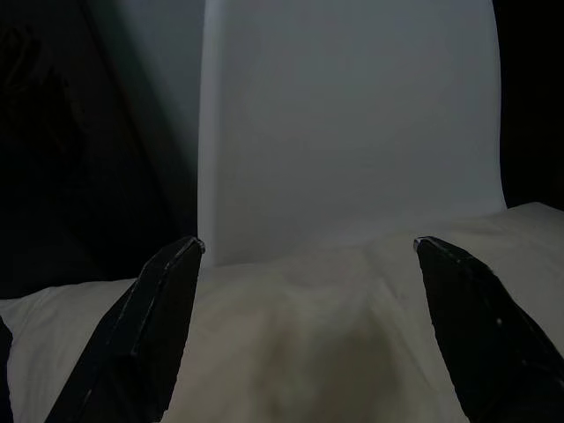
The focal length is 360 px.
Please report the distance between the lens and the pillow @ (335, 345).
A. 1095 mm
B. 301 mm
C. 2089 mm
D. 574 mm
B. 301 mm

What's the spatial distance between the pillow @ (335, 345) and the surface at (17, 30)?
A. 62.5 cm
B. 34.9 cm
B. 34.9 cm

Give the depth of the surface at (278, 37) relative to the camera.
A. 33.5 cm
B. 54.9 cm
A. 33.5 cm

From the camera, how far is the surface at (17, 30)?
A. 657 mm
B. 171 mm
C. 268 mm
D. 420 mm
C. 268 mm

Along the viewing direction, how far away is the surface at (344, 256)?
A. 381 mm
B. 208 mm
A. 381 mm

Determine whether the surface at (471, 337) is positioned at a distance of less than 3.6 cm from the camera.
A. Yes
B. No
B. No

